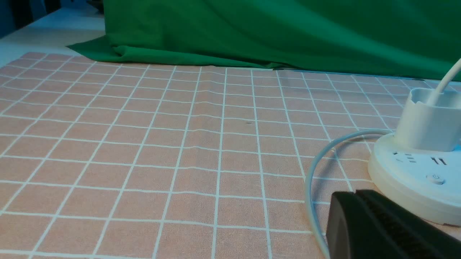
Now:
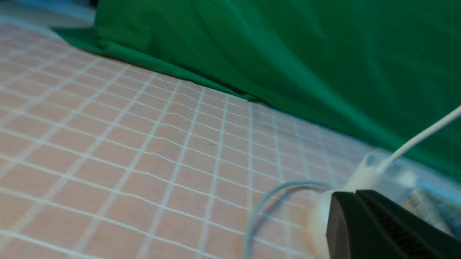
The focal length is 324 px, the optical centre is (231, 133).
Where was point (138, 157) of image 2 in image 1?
[180, 154]
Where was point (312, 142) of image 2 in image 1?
[351, 93]
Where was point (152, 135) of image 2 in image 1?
[188, 129]
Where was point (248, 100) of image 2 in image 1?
[274, 69]
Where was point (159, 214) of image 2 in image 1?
[216, 203]
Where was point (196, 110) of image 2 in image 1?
[223, 93]
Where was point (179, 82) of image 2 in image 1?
[200, 69]
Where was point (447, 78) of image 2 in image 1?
out of view
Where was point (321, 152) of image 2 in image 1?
[363, 100]
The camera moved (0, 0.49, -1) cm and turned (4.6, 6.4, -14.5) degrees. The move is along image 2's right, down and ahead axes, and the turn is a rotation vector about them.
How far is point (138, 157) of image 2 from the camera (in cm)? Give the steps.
Match in image 1: (180, 154)
Lens distortion: small
Corrected for the turn = (180, 154) rotated by (-4.6, -6.4, 14.5) degrees = (135, 162)
Parallax in y = 162 - 157 = 5 px, too small to triangulate
Depth: about 38.8 cm
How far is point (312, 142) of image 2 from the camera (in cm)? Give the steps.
Match in image 1: (351, 93)
Lens distortion: small
Corrected for the turn = (351, 93) rotated by (-4.6, -6.4, 14.5) degrees = (314, 146)
Parallax in y = 146 - 142 = 4 px, too small to triangulate
Depth: about 60.7 cm
